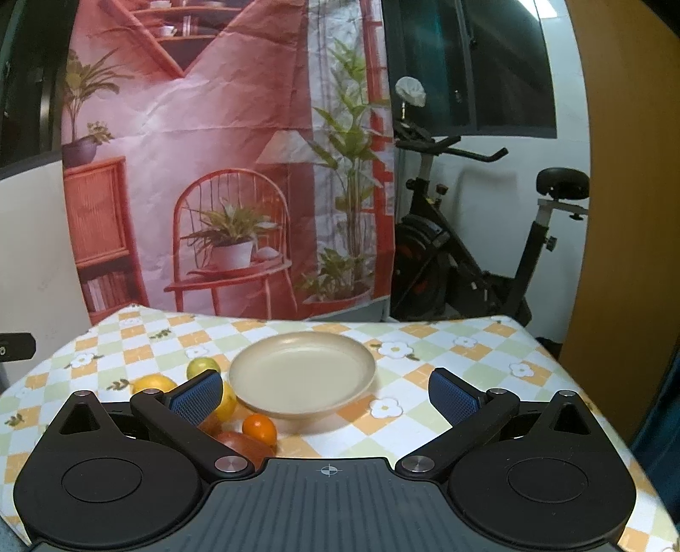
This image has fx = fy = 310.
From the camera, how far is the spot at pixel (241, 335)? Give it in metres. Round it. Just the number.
0.57
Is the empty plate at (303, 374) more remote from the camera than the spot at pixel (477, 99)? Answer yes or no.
No
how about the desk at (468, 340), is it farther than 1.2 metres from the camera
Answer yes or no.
No
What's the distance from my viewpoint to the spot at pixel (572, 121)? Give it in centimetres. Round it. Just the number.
84
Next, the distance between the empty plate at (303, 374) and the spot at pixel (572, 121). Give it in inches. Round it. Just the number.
54
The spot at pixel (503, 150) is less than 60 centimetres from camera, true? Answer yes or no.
No
